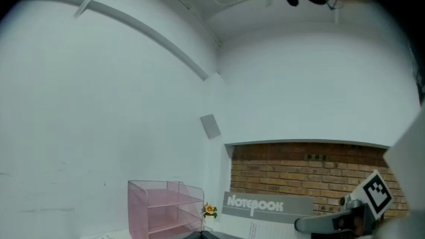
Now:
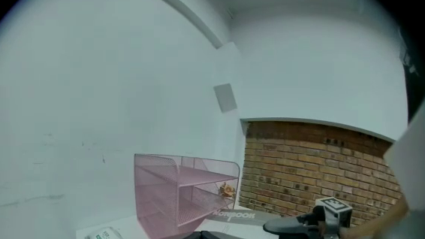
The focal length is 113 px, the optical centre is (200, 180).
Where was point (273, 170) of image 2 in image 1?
[257, 189]
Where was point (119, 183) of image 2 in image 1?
[116, 203]
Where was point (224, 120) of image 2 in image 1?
[210, 146]
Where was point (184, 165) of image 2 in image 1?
[169, 189]
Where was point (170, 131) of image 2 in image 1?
[159, 160]
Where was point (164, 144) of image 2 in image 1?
[154, 171]
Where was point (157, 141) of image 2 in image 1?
[147, 169]
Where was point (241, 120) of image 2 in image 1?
[225, 145]
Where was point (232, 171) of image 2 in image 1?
[200, 195]
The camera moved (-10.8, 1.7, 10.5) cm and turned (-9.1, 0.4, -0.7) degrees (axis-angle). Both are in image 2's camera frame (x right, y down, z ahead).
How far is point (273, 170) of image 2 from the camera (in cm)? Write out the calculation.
Match in image 1: (257, 189)
Lens distortion: too large to triangulate
Estimated depth ~ 85.8 cm
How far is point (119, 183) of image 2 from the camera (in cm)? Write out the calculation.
Match in image 1: (116, 203)
Lens distortion: too large to triangulate
Estimated depth ~ 39.9 cm
